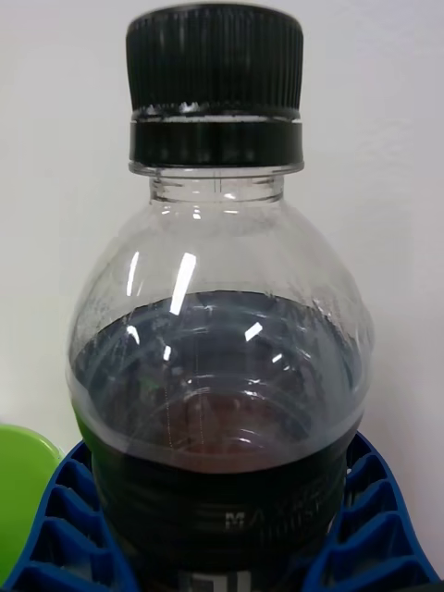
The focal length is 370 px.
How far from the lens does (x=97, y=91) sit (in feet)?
0.72

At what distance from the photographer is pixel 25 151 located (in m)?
0.27

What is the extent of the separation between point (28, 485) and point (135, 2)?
324 mm

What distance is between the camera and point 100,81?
21.8 centimetres

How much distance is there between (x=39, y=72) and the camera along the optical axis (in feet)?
0.78

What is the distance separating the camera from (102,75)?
0.22 m

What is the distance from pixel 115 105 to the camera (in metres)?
0.22

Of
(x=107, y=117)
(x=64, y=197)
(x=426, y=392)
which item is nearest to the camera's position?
(x=426, y=392)

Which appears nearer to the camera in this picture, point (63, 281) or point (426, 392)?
point (426, 392)

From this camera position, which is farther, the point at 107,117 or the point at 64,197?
the point at 64,197

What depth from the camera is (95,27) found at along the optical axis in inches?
8.18

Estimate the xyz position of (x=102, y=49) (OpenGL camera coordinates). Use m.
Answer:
(-0.068, 0.146, -0.211)

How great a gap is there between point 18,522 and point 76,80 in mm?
312

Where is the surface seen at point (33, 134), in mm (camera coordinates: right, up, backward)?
(-133, 118, -259)

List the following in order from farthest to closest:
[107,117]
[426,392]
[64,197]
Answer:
[64,197] > [107,117] > [426,392]

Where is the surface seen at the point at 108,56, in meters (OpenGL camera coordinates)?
(-0.064, 0.142, -0.211)

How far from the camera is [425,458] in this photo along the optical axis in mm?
191

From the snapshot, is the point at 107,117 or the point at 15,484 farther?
the point at 15,484

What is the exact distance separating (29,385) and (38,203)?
169mm

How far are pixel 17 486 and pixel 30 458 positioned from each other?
0.03 metres

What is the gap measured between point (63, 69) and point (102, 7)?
46 millimetres

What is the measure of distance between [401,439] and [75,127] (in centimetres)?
27.5

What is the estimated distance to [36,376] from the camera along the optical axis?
0.33m
